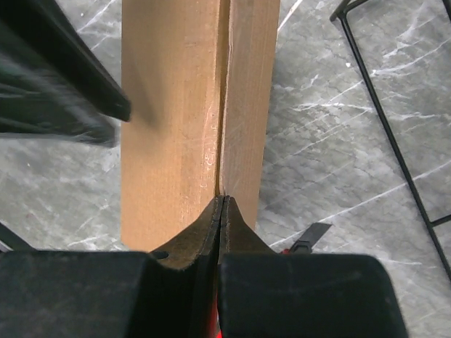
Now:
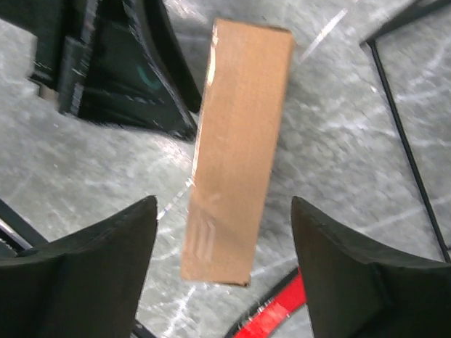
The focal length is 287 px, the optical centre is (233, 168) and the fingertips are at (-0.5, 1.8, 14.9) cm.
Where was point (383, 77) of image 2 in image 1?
[356, 51]
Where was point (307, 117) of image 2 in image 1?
[281, 97]
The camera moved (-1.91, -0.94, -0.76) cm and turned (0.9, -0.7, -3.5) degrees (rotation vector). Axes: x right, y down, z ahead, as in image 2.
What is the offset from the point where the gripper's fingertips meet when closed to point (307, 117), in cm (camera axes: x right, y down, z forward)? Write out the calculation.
Match in image 1: (281, 97)
Lens distortion: small
Without the rotation = (281, 97) rotated by (-0.9, 0.7, 3.5) degrees = (289, 105)
Disparity in x = 289 - 307 = -18 px
Pixels from centre = 289 - 233 = 56 px
Depth = (focal length × move right - pixels from centre × move ahead) / disparity = (287 × (-1.91) - 56 × (-0.76)) / (-18) = (-548.17 - (-42.56)) / (-18) = -505.61 / (-18) = 28.1 cm
Right of the camera = (x - centre x) × depth / focal length = (307 - 233) × 28.1 / 287 = 7.2 cm
Down from the camera = (y - centre y) × depth / focal length = (117 - 168) × 28.1 / 287 = -5.0 cm
From the fingertips = (right, down, depth) - fingertips = (7.2, -5.0, 28.1) - (-0.5, 1.8, 14.9) = (7.7, -6.8, 13.2) cm
Would closing now pinch that exact spot? no
